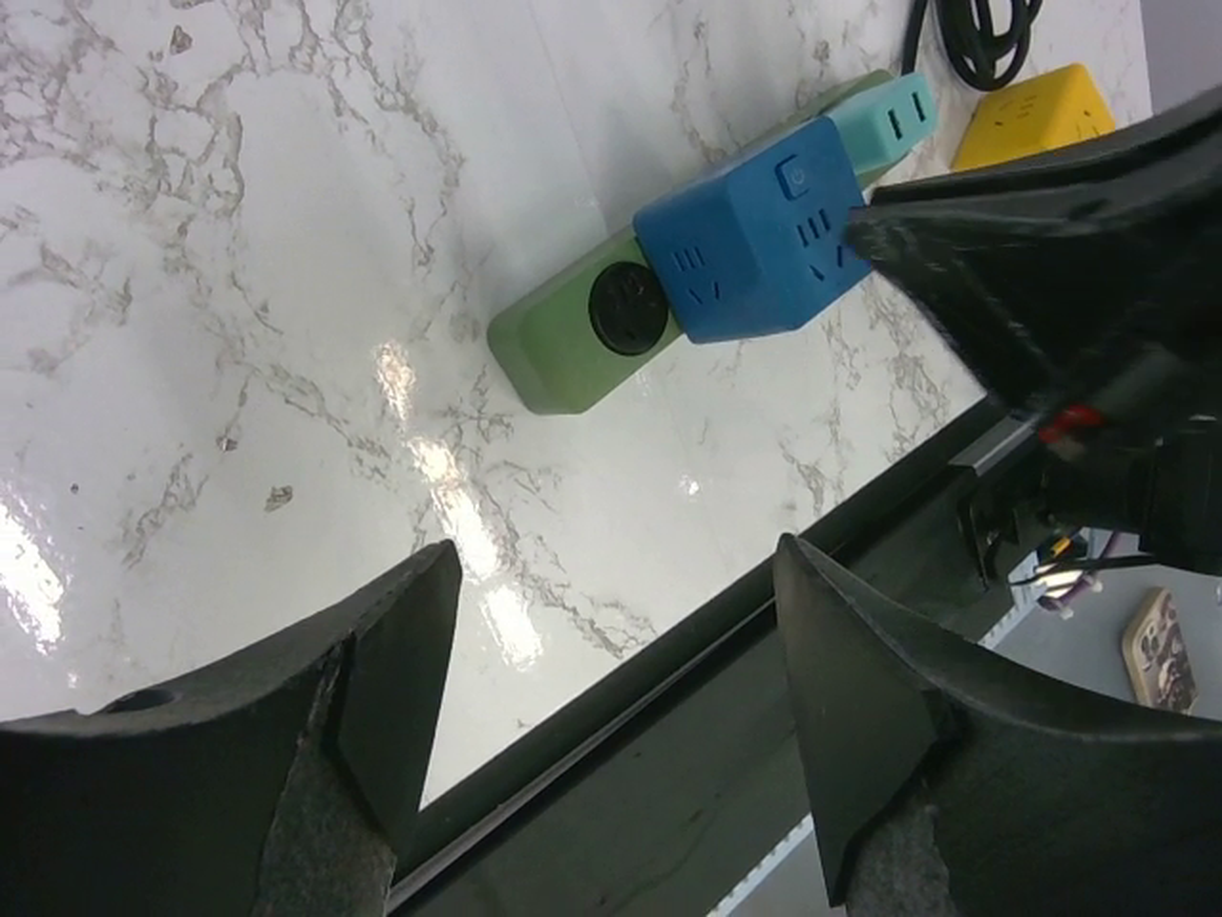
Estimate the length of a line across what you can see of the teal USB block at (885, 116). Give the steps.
True size ≈ 3.1 cm
Edges: (870, 88), (906, 153)
Size in the image = √((906 - 870)² + (153 - 88)²) = 74 px
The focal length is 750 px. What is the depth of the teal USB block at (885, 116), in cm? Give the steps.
Distance from the camera = focal length × true size / size in the image = 750 × 3.1 / 74 = 31.4 cm
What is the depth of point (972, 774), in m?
0.065
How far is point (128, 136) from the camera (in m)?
0.230
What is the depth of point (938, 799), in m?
0.071
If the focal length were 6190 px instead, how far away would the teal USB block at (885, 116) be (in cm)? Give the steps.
Distance from the camera = focal length × true size / size in the image = 6190 × 3.1 / 74 = 259.3 cm
